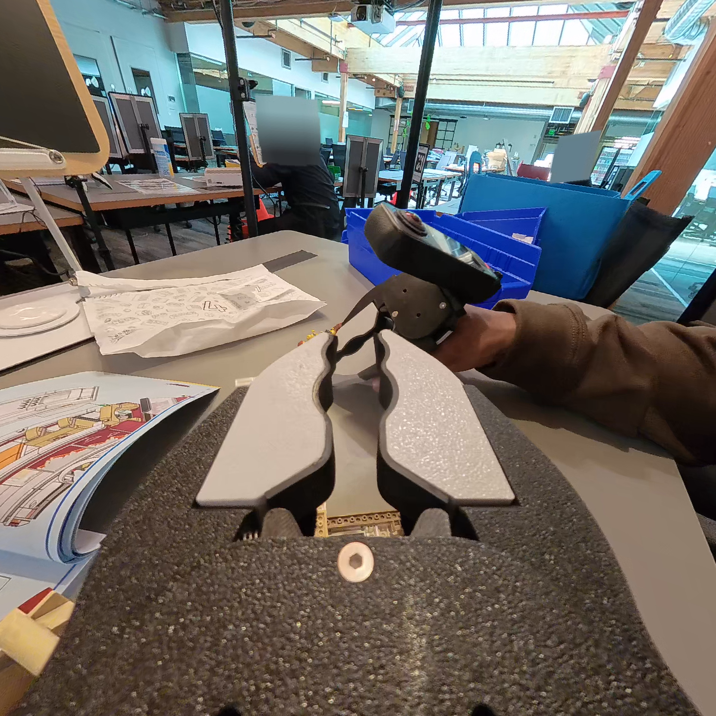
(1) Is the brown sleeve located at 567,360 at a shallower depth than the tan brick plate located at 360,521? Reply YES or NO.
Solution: NO
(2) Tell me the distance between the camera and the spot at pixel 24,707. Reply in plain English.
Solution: About 39 millimeters from the camera.
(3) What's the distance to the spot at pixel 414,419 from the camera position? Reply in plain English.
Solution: It's 82 millimeters away.
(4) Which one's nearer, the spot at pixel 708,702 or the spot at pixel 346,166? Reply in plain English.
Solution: The closer one is the spot at pixel 708,702.
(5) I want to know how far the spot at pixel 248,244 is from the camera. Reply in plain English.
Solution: I'd estimate 668 millimeters.
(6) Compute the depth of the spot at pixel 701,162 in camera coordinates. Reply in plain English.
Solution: Somewhere near 1135 millimeters.
